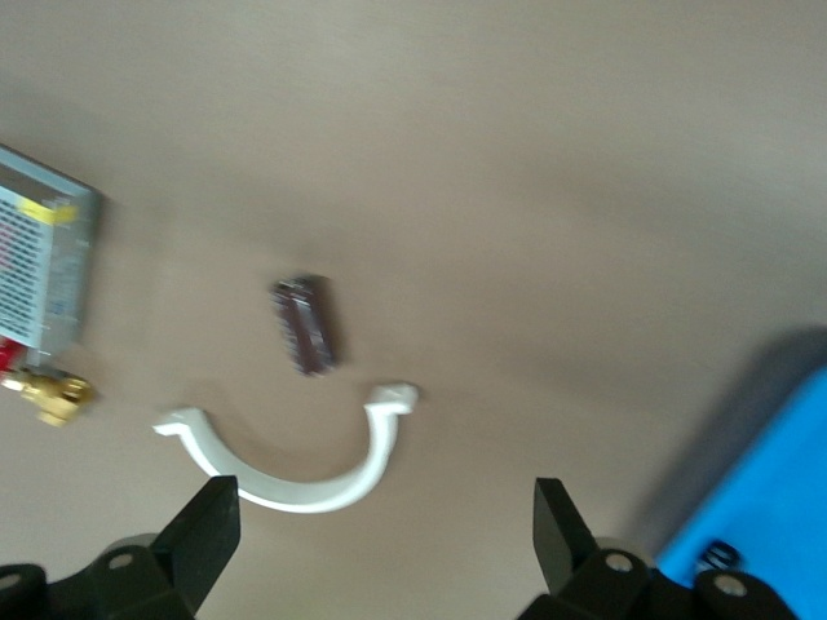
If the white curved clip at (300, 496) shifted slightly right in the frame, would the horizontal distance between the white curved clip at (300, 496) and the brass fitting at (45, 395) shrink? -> no
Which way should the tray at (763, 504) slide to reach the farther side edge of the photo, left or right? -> left
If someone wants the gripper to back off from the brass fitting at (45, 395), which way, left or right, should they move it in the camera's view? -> right
